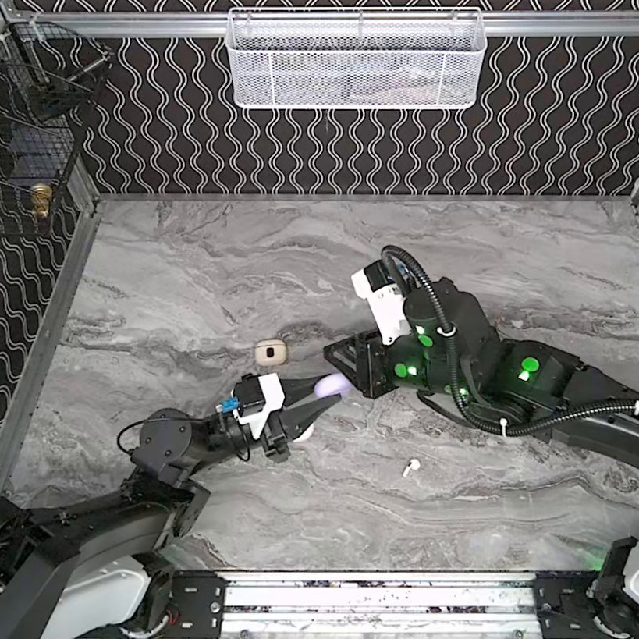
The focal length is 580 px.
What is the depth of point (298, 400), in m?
0.725
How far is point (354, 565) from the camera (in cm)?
79.7
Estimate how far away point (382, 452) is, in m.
0.894
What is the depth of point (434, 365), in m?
0.561
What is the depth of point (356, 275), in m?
0.665
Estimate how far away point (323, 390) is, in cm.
68.4
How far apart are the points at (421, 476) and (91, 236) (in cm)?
79.2
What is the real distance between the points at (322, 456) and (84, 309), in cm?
51.7
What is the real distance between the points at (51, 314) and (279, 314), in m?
0.445
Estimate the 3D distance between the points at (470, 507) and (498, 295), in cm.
39.2
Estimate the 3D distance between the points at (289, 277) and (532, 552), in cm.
59.7
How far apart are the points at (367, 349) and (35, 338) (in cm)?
74.2
